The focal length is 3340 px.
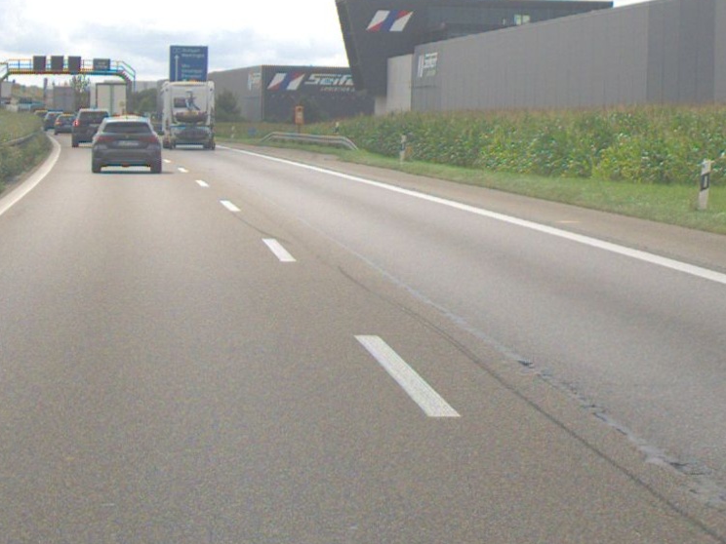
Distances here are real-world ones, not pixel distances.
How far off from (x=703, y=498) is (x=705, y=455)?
5.25 ft

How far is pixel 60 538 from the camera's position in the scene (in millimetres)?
12084

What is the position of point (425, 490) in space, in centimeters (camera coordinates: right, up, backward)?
(25, -88, -1366)

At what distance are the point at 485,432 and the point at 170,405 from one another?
78.5 inches

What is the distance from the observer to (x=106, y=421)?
16.5 m

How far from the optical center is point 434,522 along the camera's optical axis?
12677mm

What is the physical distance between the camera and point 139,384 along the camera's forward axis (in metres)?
18.8

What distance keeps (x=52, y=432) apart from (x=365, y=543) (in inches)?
171

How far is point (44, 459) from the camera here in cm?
1469

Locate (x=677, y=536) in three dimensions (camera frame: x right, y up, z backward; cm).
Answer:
(113, -95, -1220)

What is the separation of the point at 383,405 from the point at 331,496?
165 inches

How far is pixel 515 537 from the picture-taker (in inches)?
483

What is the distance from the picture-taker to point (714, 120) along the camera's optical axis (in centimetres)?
7853

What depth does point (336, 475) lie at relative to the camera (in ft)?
46.5

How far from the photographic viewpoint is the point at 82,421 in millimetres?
16497

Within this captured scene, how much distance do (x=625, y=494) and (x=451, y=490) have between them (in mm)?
704

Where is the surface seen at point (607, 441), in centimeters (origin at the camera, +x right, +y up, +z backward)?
(114, -79, -1584)

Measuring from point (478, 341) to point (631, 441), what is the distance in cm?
665
